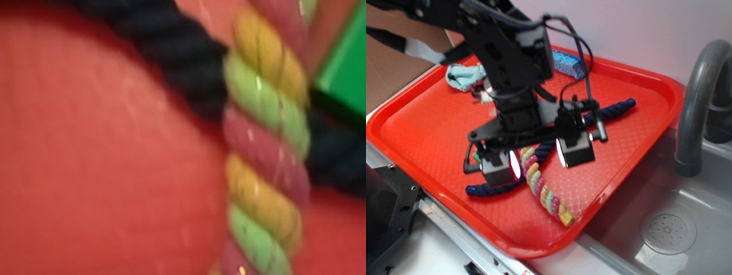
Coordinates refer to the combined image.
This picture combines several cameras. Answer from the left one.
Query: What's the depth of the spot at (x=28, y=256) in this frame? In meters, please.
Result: Around 0.115 m.
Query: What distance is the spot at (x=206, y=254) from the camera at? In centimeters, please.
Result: Around 11.2 cm.
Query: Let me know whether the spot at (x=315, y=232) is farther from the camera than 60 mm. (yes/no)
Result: Yes.
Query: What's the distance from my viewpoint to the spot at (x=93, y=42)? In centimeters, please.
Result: Around 12.3 cm.
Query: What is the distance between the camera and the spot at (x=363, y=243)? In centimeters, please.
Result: Around 11.1 cm.
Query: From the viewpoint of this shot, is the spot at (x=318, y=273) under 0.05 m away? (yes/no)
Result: No.
